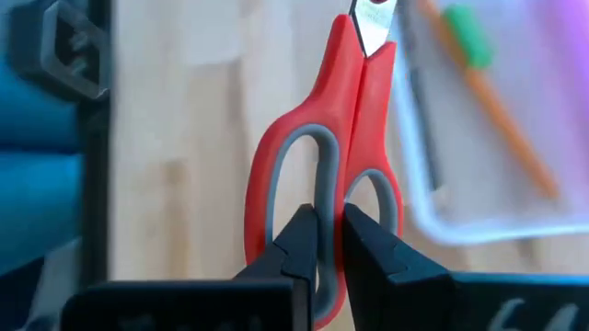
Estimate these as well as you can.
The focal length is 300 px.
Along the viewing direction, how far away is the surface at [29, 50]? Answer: Roughly 164 millimeters
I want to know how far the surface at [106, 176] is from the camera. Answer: Roughly 201 millimeters
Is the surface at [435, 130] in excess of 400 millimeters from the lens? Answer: No
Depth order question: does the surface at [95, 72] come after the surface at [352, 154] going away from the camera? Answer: Yes
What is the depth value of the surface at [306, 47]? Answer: Roughly 219 millimeters
